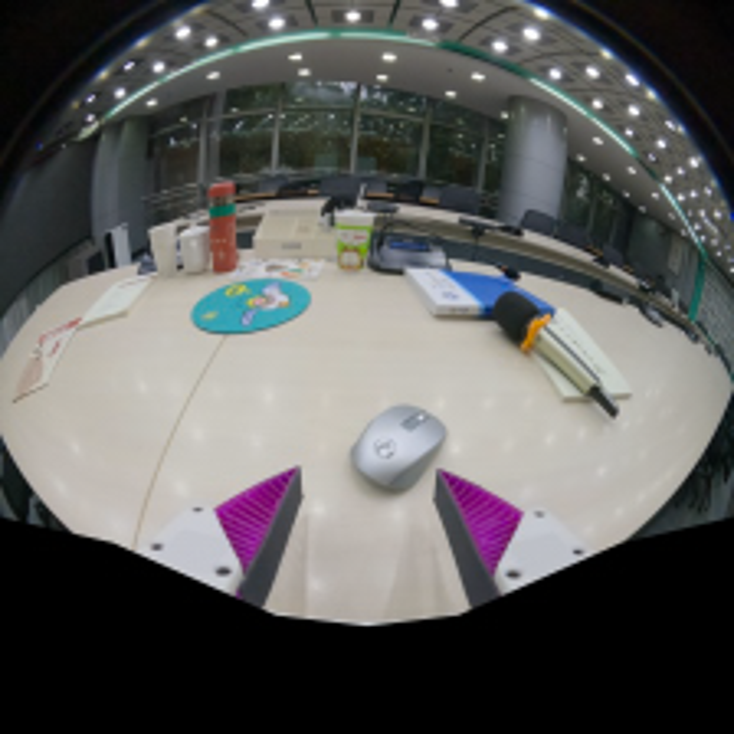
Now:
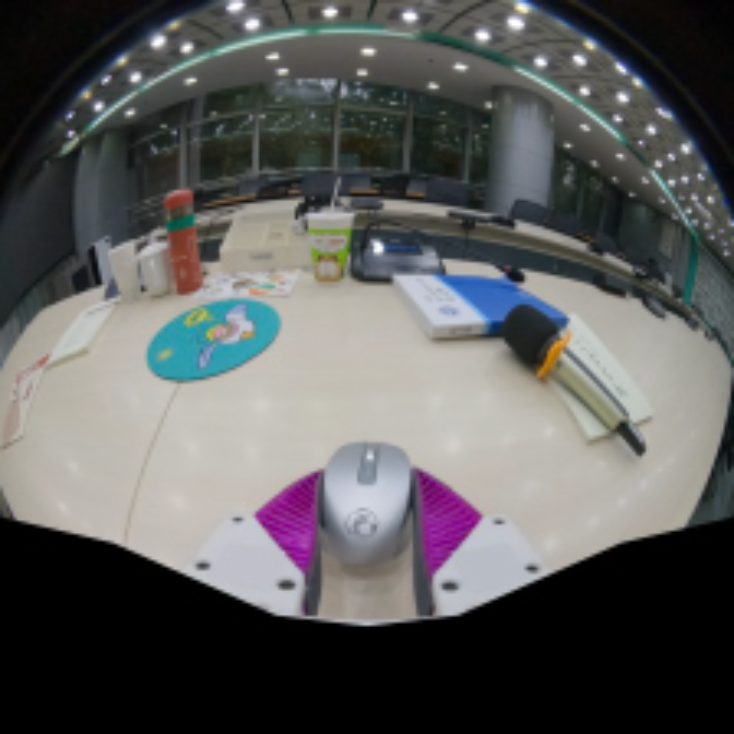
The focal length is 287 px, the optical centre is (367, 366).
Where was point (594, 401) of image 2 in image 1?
[570, 370]
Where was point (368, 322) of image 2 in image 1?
[383, 302]
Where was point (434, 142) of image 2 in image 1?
[450, 149]
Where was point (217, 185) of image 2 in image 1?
[236, 180]
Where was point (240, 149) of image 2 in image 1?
[258, 146]
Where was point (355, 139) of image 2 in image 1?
[372, 142]
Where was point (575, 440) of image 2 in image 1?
[551, 399]
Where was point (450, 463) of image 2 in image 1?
[445, 398]
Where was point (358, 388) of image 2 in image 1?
[375, 345]
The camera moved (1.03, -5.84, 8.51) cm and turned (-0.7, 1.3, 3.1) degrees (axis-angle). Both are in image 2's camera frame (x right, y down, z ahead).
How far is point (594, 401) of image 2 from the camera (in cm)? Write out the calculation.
Same point in image 1: (570, 370)
Lens distortion: too large to triangulate
Depth by eye ≈ 26.7 cm
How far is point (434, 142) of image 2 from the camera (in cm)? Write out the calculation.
Same point in image 1: (450, 149)
Lens distortion: too large to triangulate
Depth by eye ≈ 400.6 cm
